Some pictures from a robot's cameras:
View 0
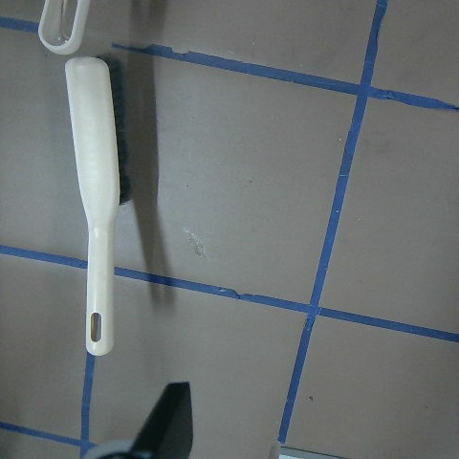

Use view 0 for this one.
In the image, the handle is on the left.
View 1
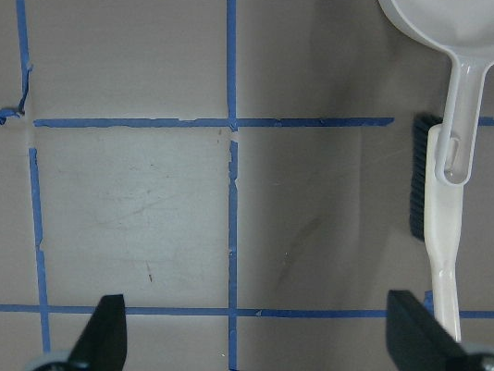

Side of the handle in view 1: right.
